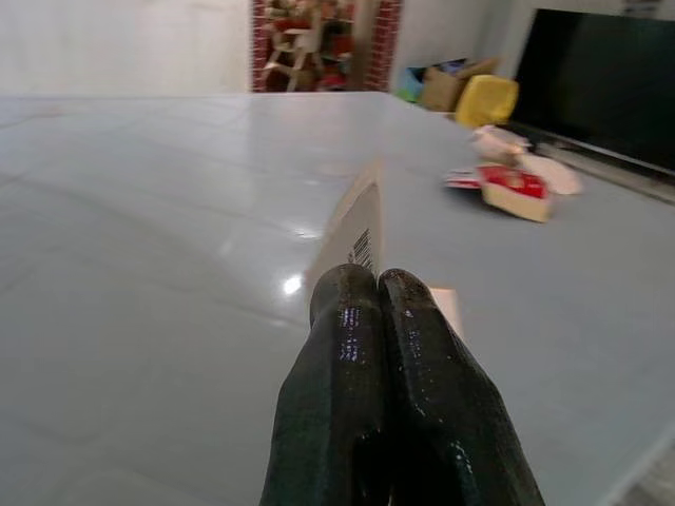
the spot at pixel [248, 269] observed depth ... 32 cm
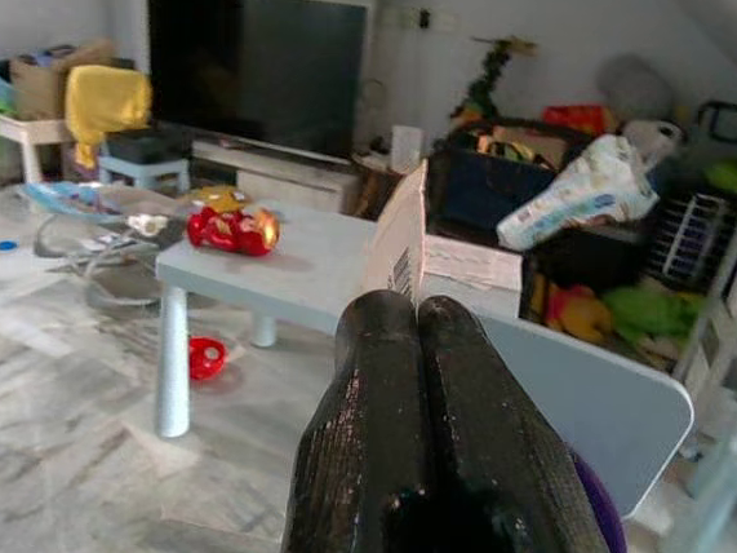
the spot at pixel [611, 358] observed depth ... 60 cm
